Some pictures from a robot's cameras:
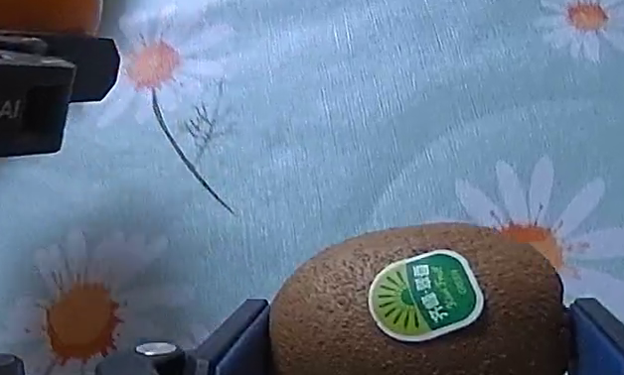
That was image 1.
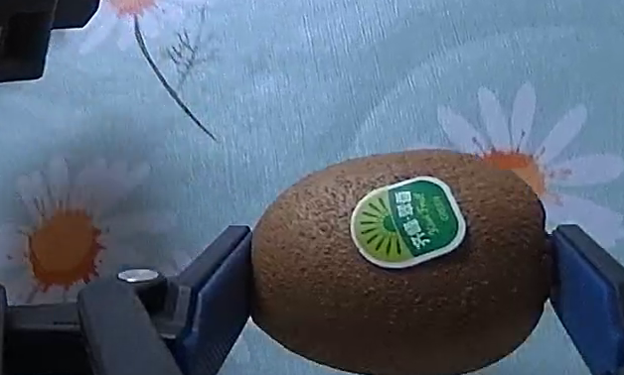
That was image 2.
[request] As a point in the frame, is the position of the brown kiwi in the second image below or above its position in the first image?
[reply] Above.
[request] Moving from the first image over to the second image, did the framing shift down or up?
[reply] Down.
